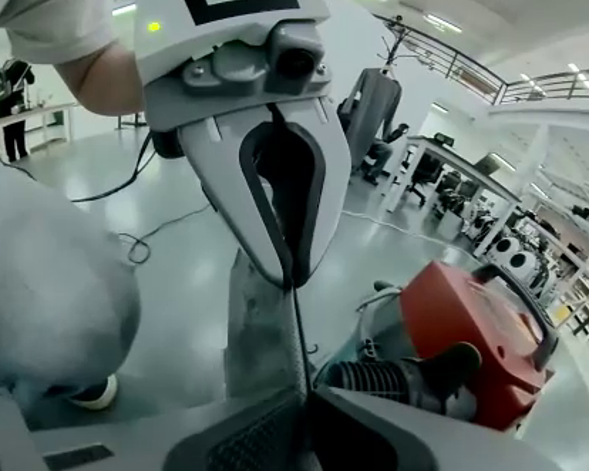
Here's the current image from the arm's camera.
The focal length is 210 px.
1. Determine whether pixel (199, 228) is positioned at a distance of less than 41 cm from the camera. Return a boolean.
False
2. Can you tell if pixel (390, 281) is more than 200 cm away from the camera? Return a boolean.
False
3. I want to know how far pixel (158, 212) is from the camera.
91.5 cm.
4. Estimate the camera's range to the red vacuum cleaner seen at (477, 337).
12.4 cm.
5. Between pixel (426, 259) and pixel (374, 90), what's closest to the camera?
Pixel (426, 259).
